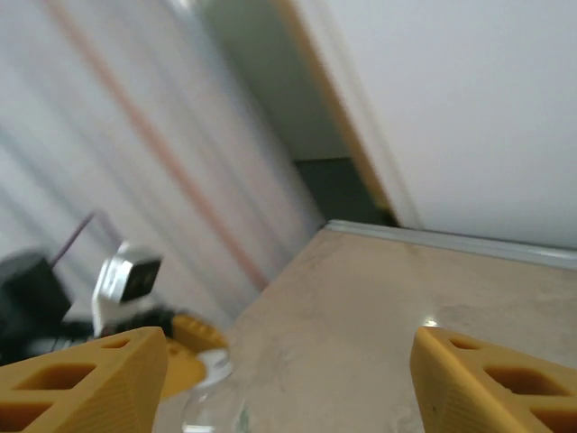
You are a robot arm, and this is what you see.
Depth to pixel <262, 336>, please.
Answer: 31.3 inches
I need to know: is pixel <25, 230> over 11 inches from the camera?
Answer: yes
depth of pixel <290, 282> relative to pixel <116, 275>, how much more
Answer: 23.4 inches
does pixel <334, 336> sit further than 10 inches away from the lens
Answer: yes
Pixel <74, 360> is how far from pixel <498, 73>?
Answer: 24.9 inches
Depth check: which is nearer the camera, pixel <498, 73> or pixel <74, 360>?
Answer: pixel <74, 360>
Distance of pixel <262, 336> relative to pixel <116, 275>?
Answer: 21.4 inches
